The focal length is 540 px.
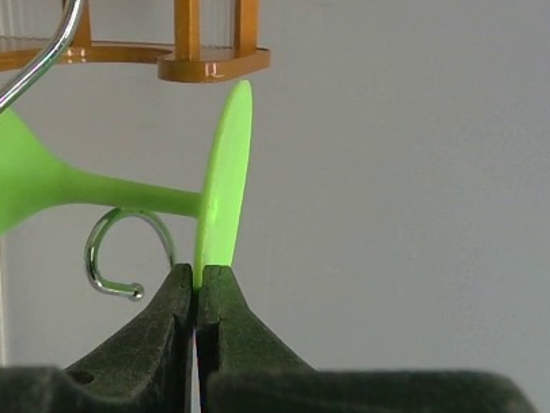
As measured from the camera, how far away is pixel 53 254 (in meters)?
0.54

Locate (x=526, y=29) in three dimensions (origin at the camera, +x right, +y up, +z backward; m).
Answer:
(0.172, 0.122, -0.382)

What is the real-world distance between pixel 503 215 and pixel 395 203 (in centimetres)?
7.7

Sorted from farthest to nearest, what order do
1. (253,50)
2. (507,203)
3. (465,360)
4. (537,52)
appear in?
(465,360) > (507,203) > (537,52) > (253,50)

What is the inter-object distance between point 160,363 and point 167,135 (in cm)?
41.3

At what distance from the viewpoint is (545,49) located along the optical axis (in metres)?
0.38

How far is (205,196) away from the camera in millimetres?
133

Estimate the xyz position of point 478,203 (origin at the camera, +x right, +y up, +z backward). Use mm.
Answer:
(152, 3, -415)

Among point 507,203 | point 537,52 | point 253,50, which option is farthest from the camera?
point 507,203

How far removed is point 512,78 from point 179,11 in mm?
249

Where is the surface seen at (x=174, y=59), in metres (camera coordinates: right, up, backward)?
(-0.053, 0.077, -0.277)

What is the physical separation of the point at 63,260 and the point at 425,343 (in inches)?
14.07

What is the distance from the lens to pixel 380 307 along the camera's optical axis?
45.5 cm

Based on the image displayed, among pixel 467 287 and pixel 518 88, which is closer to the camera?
pixel 518 88

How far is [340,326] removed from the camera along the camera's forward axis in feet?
1.54

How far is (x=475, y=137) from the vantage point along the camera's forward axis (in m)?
0.41

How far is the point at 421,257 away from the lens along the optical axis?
0.44m

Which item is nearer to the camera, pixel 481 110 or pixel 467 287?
pixel 481 110

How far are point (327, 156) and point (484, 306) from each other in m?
0.17

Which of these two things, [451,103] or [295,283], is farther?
[295,283]

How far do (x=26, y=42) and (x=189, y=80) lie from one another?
0.565ft

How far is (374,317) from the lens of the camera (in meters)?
0.46

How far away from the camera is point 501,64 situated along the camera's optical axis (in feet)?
1.28
